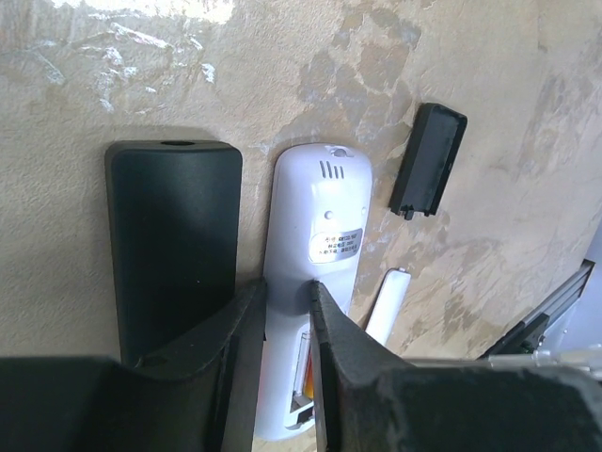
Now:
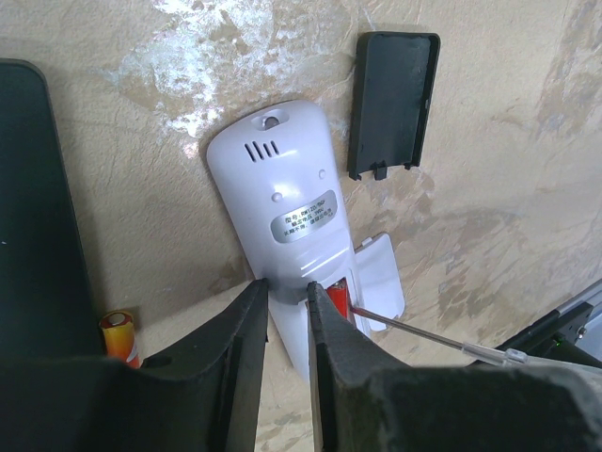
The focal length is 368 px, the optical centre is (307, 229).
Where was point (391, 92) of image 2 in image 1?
[433, 152]
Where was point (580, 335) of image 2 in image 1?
[540, 343]
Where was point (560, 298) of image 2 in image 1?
[524, 310]
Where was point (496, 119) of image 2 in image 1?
[492, 166]
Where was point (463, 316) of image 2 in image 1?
[459, 330]
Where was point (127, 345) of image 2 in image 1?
hidden
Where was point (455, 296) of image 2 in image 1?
[455, 311]
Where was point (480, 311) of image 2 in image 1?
[471, 324]
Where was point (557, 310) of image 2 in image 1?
[523, 321]
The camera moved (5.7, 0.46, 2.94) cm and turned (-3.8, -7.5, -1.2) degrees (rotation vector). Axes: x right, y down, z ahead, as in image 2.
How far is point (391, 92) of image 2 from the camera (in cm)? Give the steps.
Match in image 1: (433, 152)
Lens distortion: small
Corrected for the turn = (433, 152) rotated by (3.8, 7.5, 1.2) degrees = (494, 124)
Shift in x = 494 − 391 = 103 px
Pixels from centre = 494 − 307 = 187 px
Depth = (focal length × move right − pixels from centre × move ahead) / shift = (368 × 5.7 − 187 × 2.94) / 103 = (2097.6 − 549.78) / 103 = 1547.82 / 103 = 15.0 cm
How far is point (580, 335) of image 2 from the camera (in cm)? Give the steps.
Match in image 1: (540, 343)
Lens distortion: small
Corrected for the turn = (540, 343) rotated by (3.8, 7.5, 1.2) degrees = (606, 332)
Shift in x = 606 − 580 = 26 px
Pixels from centre = 606 − 307 = 299 px
Depth = (focal length × move right − pixels from centre × move ahead) / shift = (368 × 5.7 − 299 × 2.94) / 26 = (2097.6 − 879.06) / 26 = 1218.54 / 26 = 46.9 cm
